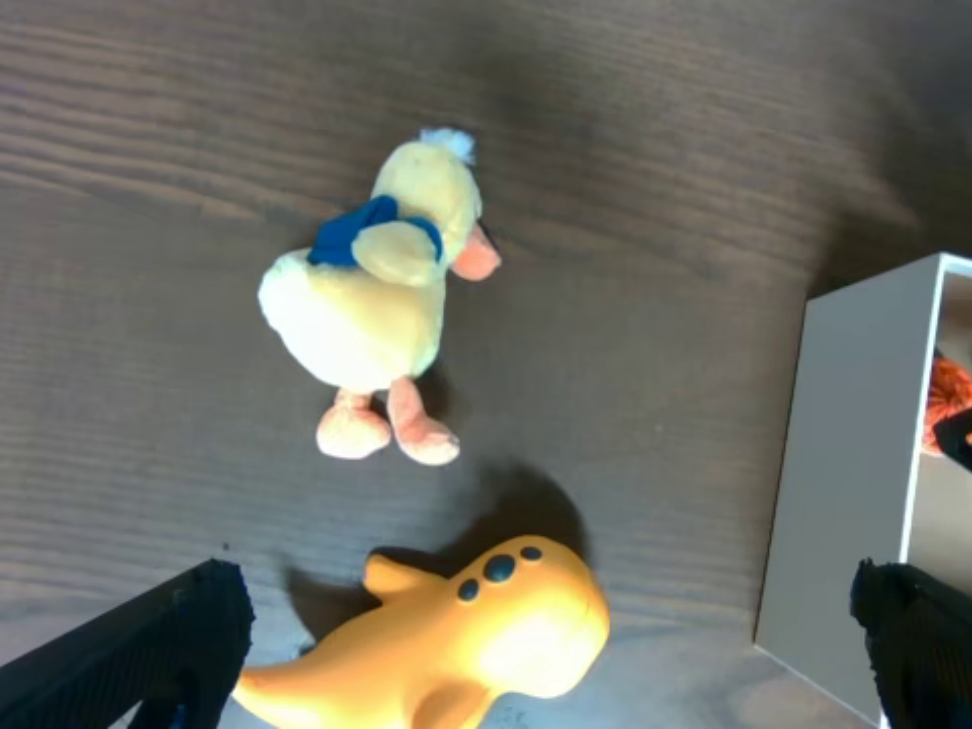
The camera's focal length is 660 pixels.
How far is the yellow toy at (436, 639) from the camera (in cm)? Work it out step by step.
Real size ~ 12.3 cm
Endpoints: (304, 656), (608, 619)
Apparent size = sqrt((608 - 304)**2 + (656 - 619)**2) = 306 px
Depth = focal length * real size / apparent size = 660 * 12.3 / 306 = 26.5 cm
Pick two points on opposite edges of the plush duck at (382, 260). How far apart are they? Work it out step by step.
Real size ~ 14.3 cm
Endpoints: (340, 455), (408, 143)
Apparent size = sqrt((408 - 340)**2 + (455 - 143)**2) = 319 px
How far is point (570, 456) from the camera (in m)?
0.333
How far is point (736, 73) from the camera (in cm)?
37.2
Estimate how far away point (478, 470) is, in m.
0.324
